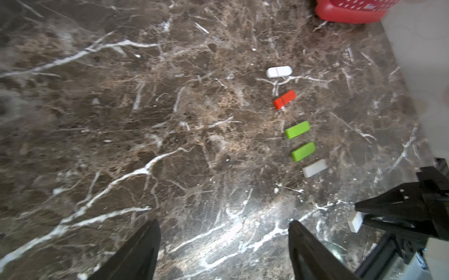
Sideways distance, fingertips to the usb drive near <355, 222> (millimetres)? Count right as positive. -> +218
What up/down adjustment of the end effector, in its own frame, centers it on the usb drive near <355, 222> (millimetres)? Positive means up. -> -141
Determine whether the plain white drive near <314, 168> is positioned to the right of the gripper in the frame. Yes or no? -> Yes
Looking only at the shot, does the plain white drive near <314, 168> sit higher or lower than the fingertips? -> Higher
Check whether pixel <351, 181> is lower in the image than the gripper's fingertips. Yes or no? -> No
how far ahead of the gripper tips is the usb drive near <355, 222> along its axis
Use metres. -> 0.110
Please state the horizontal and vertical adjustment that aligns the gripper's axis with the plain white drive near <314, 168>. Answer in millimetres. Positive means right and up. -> +184, -99
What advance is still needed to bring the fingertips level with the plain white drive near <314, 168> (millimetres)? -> 192
